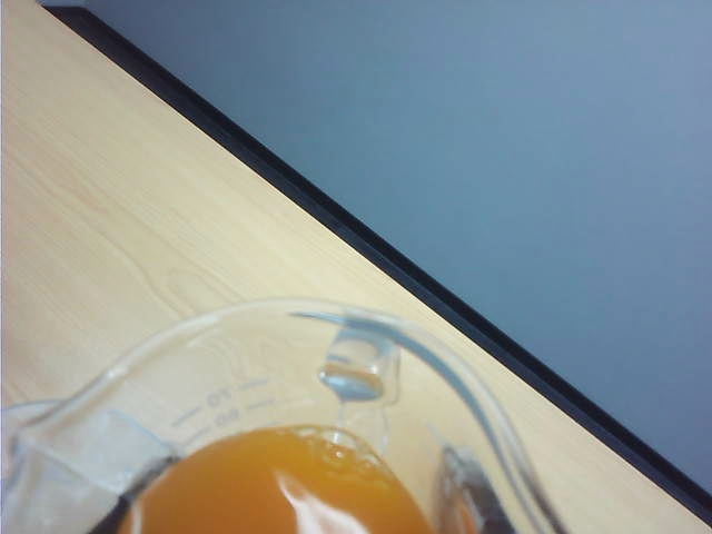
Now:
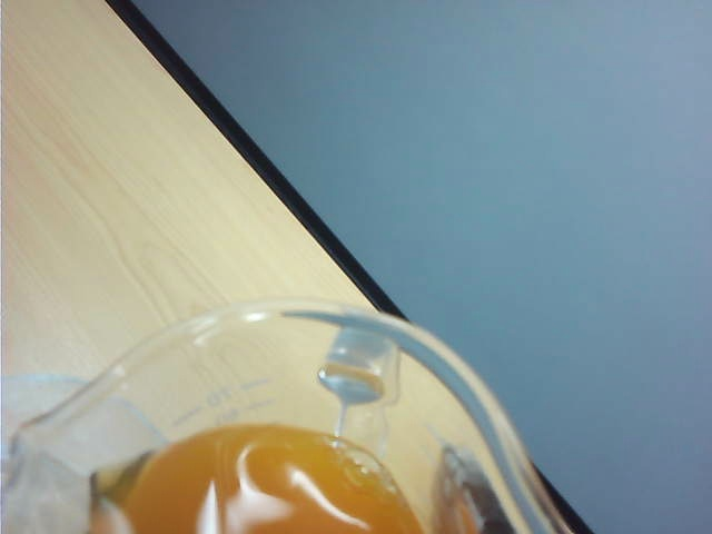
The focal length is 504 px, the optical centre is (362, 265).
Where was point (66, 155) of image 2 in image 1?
[86, 203]
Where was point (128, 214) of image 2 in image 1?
[152, 246]
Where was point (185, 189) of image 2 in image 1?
[203, 213]
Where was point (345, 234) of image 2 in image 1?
[383, 229]
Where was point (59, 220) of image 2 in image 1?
[89, 264]
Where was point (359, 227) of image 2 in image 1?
[396, 219]
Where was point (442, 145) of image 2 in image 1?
[462, 120]
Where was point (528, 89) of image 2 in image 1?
[539, 43]
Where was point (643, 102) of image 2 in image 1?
[663, 29]
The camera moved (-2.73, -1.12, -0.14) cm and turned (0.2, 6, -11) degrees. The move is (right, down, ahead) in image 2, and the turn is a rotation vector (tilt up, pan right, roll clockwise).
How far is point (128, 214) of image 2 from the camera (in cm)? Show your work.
In image 1: (152, 246)
Lens distortion: small
With the camera's turn undone = (152, 246) rotated by (-0.2, -6, 11) degrees = (95, 200)
Parallax in x = 95 - 128 = -33 px
Pixels from centre = 95 - 362 = -267 px
Depth = (focal length * move right - pixels from centre * move ahead) / parallax = (504 * (-2.73) - (-267) * (-0.14)) / (-33) = (-1375.92 - 37.38) / (-33) = -1413.3 / (-33) = 42.8 cm
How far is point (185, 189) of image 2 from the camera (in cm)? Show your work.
In image 1: (203, 213)
Lens distortion: small
With the camera's turn undone = (203, 213) rotated by (-0.2, -6, 11) degrees = (157, 177)
Parallax in x = 157 - 185 = -28 px
Pixels from centre = 157 - 362 = -205 px
Depth = (focal length * move right - pixels from centre * move ahead) / parallax = (504 * (-2.73) - (-205) * (-0.14)) / (-28) = (-1375.92 - 28.7) / (-28) = -1404.62 / (-28) = 50.2 cm
